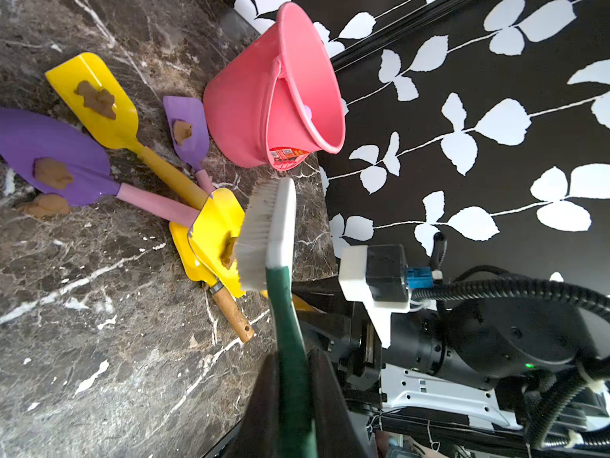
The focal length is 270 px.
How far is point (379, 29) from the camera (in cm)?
76.8
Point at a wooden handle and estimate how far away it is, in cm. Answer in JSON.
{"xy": [226, 302], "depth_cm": 36.9}
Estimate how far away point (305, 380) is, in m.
0.081
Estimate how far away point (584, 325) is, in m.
0.179
